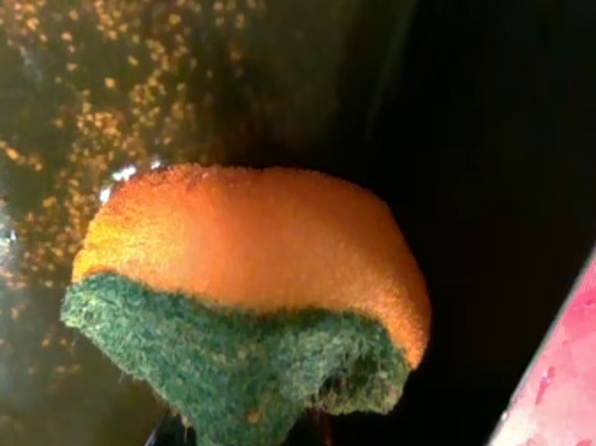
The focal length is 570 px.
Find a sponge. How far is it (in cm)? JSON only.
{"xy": [249, 293], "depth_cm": 7.0}
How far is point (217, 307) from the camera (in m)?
0.070
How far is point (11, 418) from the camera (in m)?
0.106
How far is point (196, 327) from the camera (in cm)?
7.0
